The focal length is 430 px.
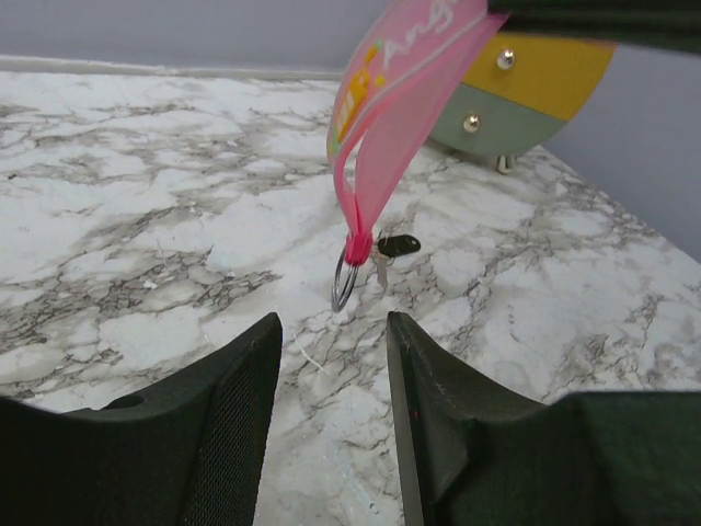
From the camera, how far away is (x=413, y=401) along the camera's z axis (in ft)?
0.288

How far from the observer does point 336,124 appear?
11.0cm

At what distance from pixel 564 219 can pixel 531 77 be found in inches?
7.03

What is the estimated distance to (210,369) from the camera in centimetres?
9.1

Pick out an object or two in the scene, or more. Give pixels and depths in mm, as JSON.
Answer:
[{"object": "key", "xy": [397, 247], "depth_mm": 392}]

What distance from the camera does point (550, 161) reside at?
2.197 feet

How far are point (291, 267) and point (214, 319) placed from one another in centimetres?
7.8

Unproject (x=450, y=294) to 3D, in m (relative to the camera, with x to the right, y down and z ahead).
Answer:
(0.084, 0.022, 0.375)

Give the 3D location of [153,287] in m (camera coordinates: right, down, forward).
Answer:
(-0.135, 0.013, 0.287)

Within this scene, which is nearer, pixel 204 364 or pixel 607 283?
pixel 204 364

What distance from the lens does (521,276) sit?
42.5 cm

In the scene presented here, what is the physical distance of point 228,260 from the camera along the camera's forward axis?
0.324 m

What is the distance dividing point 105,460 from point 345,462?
21.6cm

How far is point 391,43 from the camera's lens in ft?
0.320

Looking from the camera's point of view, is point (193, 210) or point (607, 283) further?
point (607, 283)

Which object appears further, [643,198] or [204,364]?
[643,198]

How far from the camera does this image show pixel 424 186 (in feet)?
1.618

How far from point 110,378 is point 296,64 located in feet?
1.781
